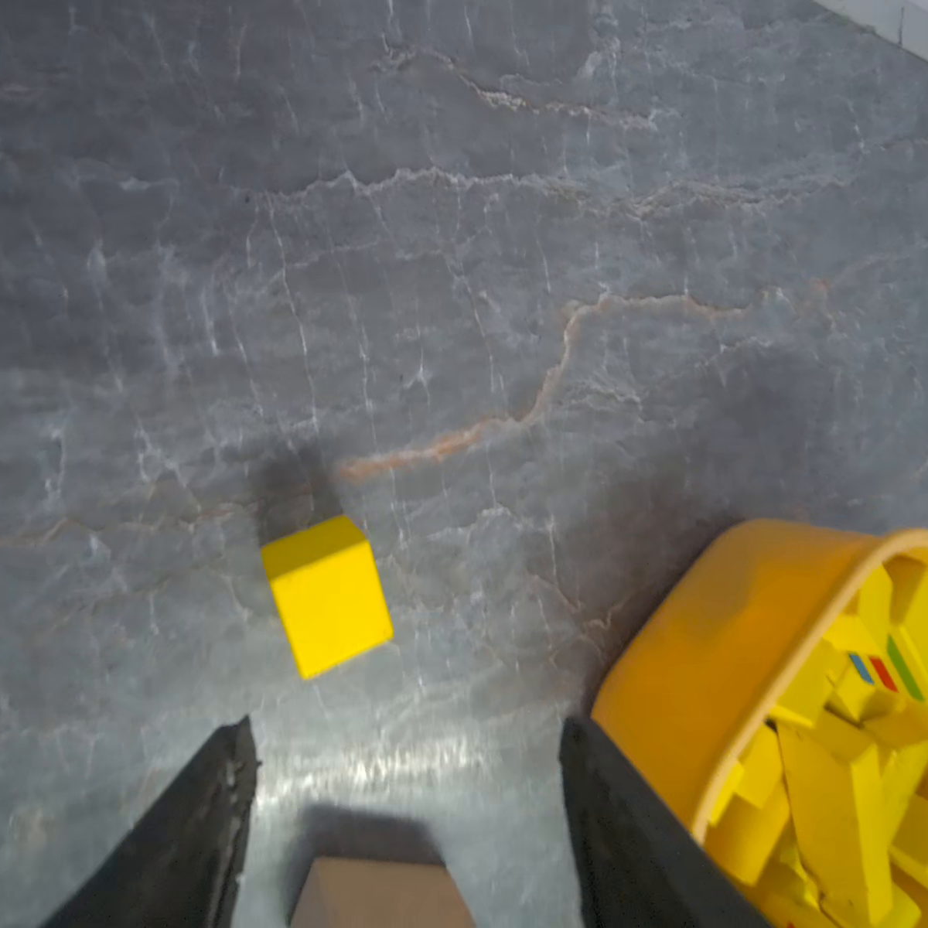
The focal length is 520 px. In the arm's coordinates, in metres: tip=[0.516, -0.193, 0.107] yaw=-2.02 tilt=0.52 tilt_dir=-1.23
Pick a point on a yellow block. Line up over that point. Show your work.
Yellow block: at (320, 562)
Going straight down, the gripper lands at: (322, 626)
Offset right in the image ≈ 0.000 m
Offset up in the image ≈ 0.018 m
Image right, in the arm's axes = (cos(yaw), sin(yaw)) = (cos(-2.02), sin(-2.02)) = (-0.434, -0.901)
Image up, in the arm's axes = (-sin(yaw), cos(yaw)) = (0.901, -0.434)
Move = offset right * image right + offset up * image up = 0.000 * (-0.434, -0.901) + 0.018 * (0.901, -0.434) = (0.016, -0.008) m
Target = tip + move = (0.516, -0.193) + (0.016, -0.008) = (0.532, -0.201) m
Length of the move = sqrt(0.016^2 + (-0.008)^2) = 0.018 m
Lined up before the move (within 0.02 m)? 0.018 < 0.02, so yes
